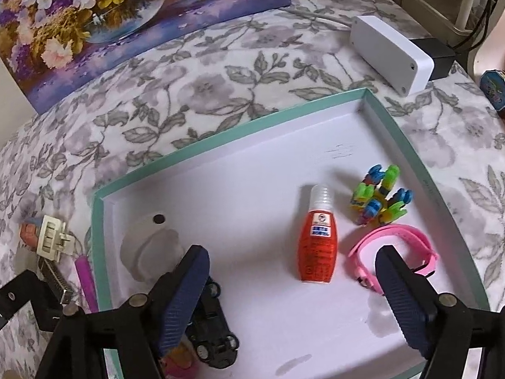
Q: The orange bottle is the destination. Which way should the tray @ (431, 200) be pushed: left or right?
A: left
Q: I need to know whether the orange bottle is narrow enough for fingers that open to 10 millimetres. Is it? Return a boolean.
A: false
